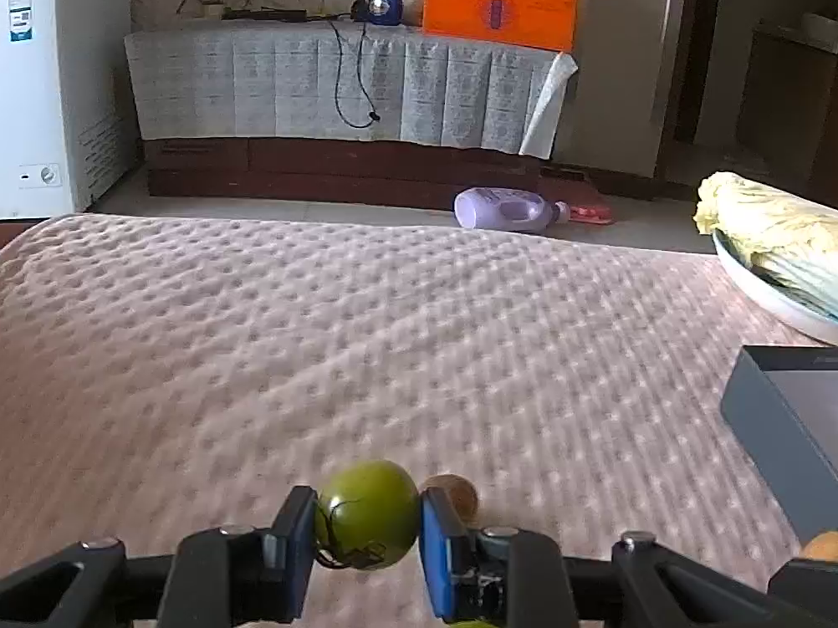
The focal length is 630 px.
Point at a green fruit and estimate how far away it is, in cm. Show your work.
Location: (368, 517)
Endpoints: (368, 462), (368, 569)
Span in pixels = 569 − 462 = 107 px
Actual span ≈ 2.7 cm
Distance from the camera = focal length × actual span / span in pixels = 630 × 2.7 / 107 = 15.9 cm
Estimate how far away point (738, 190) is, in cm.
43.3
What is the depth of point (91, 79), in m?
1.50
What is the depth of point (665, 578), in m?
0.09
